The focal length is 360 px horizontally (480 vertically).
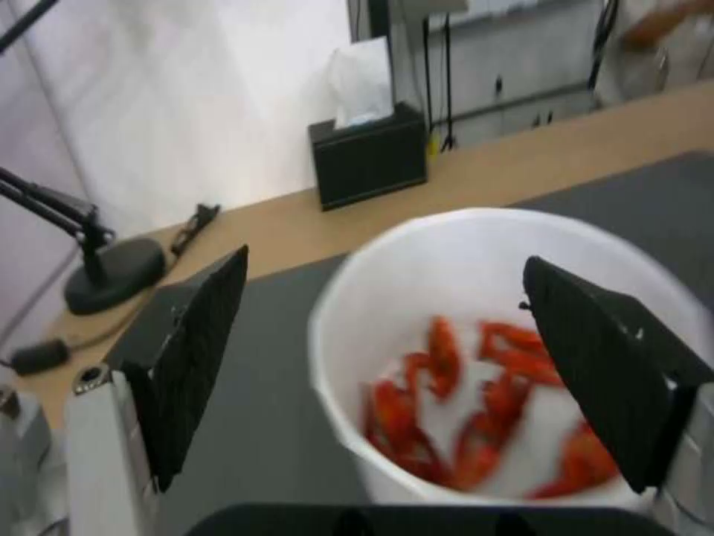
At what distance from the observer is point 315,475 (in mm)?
291

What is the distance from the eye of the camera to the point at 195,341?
0.097 meters

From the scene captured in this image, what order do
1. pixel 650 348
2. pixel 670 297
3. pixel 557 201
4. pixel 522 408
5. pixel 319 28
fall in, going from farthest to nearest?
pixel 319 28
pixel 557 201
pixel 522 408
pixel 670 297
pixel 650 348

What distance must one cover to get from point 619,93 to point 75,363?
7.815 feet

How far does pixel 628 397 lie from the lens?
0.271ft

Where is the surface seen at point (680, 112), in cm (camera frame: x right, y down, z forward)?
(65.2, -23.9, 71.9)

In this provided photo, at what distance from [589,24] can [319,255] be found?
3.401 meters

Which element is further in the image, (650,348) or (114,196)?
(114,196)

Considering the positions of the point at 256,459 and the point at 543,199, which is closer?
the point at 256,459

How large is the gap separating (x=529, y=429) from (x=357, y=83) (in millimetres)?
514

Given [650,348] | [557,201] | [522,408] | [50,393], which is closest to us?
[650,348]

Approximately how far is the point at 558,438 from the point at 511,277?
10.7 centimetres

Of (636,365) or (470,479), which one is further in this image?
(470,479)

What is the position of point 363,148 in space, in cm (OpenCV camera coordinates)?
(1.3, -15.7, 62.3)

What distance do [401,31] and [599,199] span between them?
2586mm

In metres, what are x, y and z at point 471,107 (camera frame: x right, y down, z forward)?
(0.959, -1.010, 2.984)

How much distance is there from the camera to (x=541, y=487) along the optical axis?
246 mm

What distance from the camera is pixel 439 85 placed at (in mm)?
2860

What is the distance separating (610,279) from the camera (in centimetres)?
26.4

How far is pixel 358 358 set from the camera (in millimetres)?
292

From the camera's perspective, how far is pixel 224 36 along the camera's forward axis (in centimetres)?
64.3

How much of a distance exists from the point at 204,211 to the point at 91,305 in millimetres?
238

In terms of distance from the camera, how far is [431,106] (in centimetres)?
280.9
